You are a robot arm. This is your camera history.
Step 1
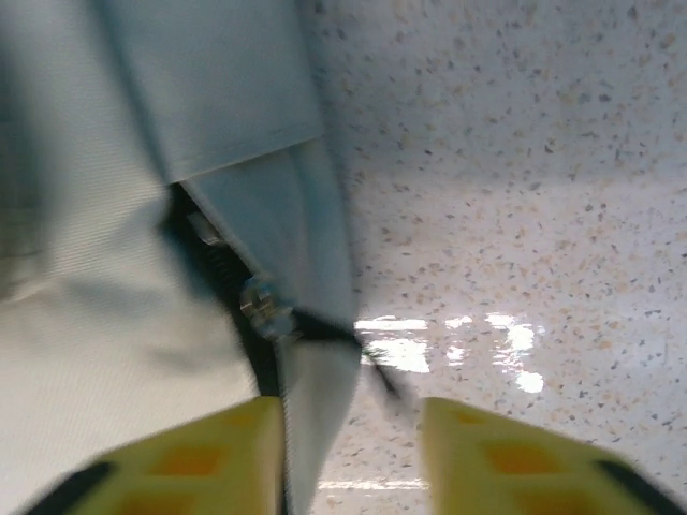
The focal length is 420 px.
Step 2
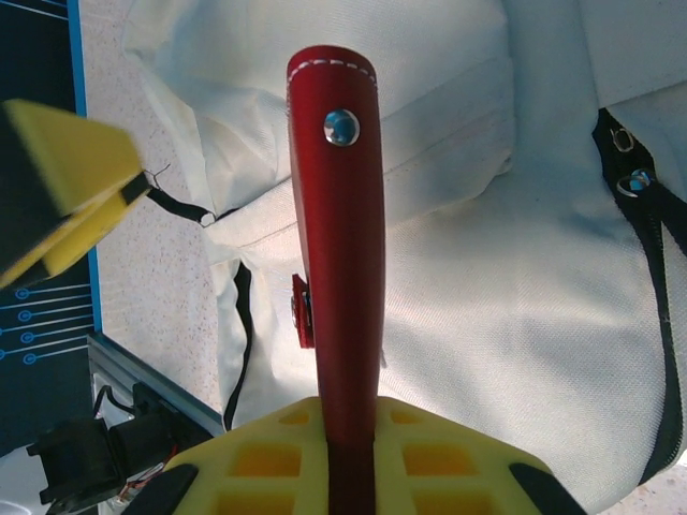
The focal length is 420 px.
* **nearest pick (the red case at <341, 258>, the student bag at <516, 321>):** The red case
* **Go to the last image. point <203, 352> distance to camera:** 0.462 m
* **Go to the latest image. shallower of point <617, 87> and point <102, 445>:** Point <617, 87>
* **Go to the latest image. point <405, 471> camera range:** 0.062 m
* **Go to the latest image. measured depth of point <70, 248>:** 0.188 m
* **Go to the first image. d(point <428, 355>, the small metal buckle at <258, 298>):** 0.092 m
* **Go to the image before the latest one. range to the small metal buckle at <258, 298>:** 0.101 m
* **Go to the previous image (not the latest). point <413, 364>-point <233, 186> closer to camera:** Point <233, 186>
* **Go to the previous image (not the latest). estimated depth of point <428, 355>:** 0.170 m
